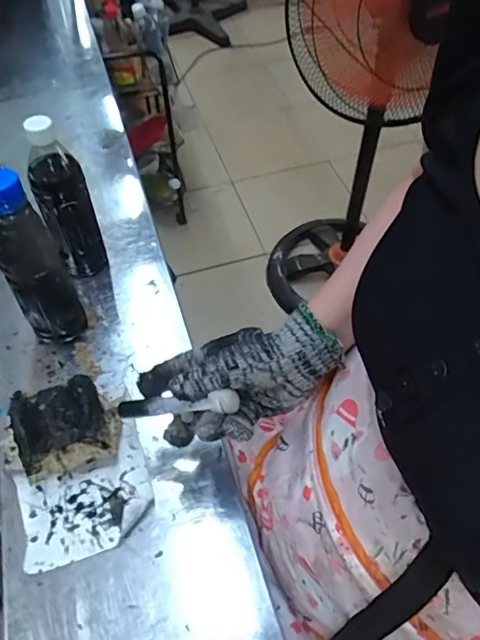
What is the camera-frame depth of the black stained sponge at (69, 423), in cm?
51.0
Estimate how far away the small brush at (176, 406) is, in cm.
45.9
